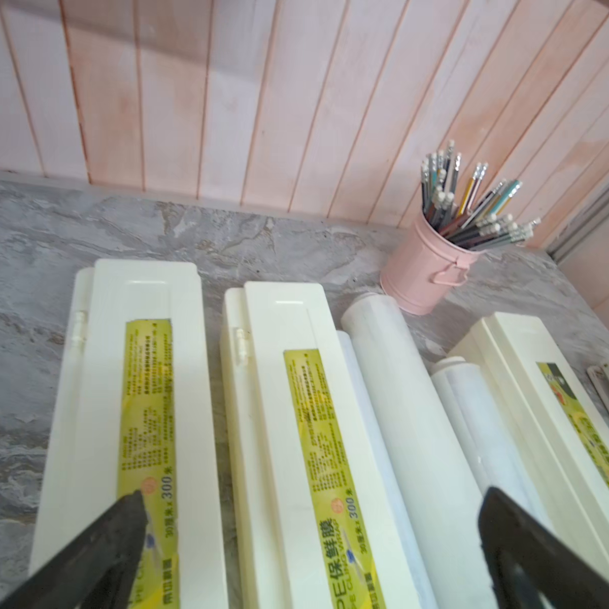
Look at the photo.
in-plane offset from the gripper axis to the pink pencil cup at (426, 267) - right by 14.2 centimeters, down by 5.7 centimeters
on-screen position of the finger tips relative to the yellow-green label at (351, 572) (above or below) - above
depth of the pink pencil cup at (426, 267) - 42.0 centimeters
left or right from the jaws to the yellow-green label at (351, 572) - right
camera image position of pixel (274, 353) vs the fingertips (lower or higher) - higher
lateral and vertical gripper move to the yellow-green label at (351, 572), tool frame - right by 2.3 centimeters, down by 12.0 centimeters
